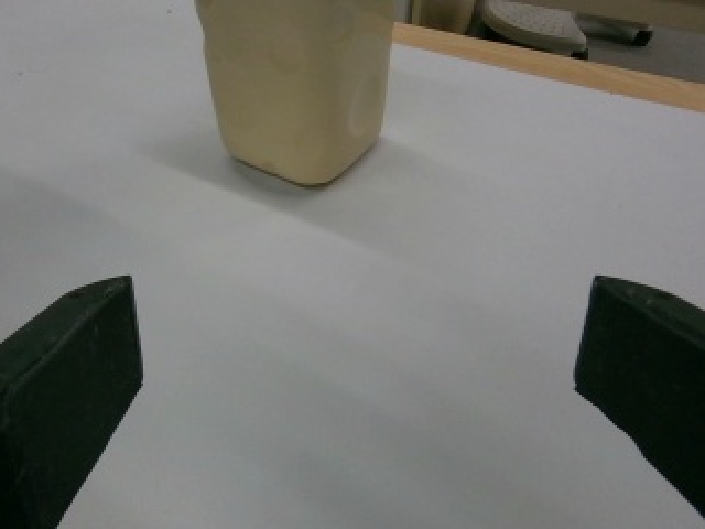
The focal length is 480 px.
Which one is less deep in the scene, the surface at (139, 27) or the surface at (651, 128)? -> The surface at (651, 128)
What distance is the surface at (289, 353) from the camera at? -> Roughly 7.8 inches
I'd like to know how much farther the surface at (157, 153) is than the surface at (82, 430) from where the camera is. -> Roughly 8.9 inches
